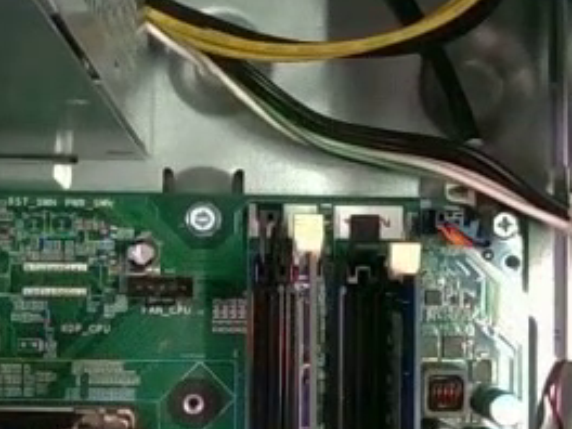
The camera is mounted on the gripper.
(1) What depth does the camera see pixel 508,386 at?
Solution: 0.207 metres.
(2) Pixel 61,29 is how far from the camera?
Solution: 0.096 metres.
(3) Say whether pixel 302,191 is located less than 0.1 metres from the camera that shot this. True or false?
Solution: False.
(4) Range to pixel 161,315?
Solution: 0.204 metres.
(5) Estimate depth: pixel 124,258.
Solution: 0.204 metres.
(6) Please tell me the depth of pixel 152,53 as seen from the camera.
Solution: 0.214 metres.
